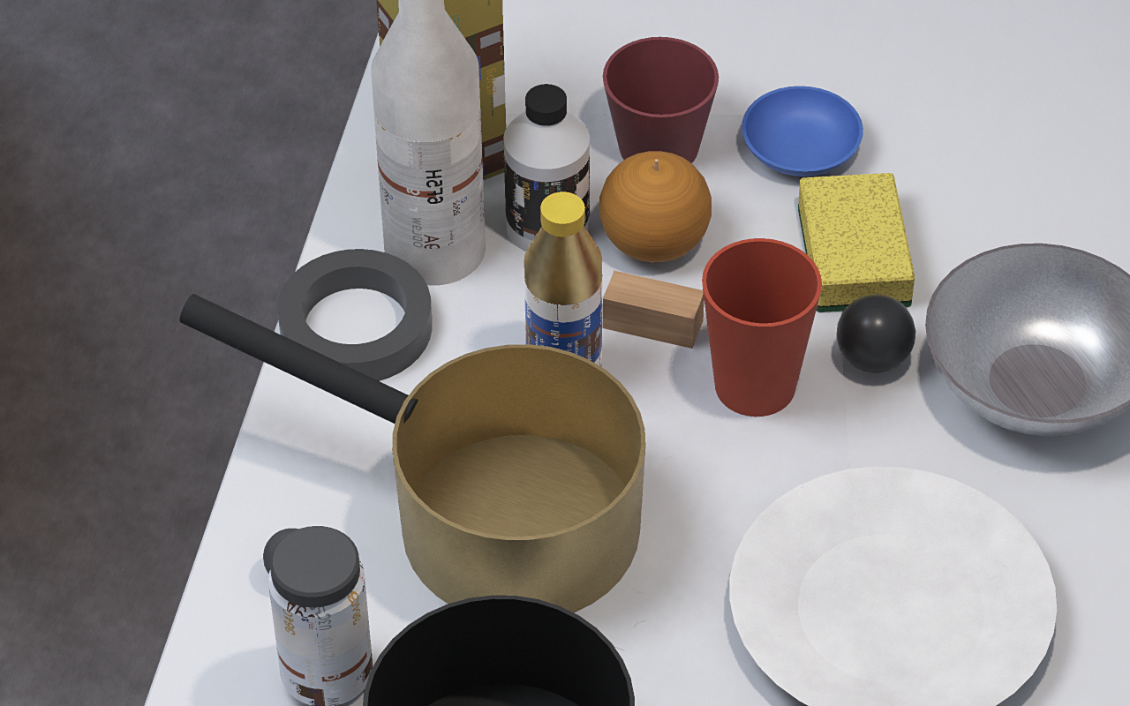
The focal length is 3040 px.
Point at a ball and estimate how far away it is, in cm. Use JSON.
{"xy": [876, 334], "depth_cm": 215.3}
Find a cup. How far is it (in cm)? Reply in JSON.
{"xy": [660, 95], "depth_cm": 234.9}
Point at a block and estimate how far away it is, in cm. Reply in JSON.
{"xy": [653, 309], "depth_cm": 219.2}
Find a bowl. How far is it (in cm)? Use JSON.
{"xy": [1035, 338], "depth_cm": 220.9}
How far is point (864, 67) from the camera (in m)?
2.40
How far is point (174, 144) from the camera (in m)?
3.52
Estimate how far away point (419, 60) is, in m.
2.10
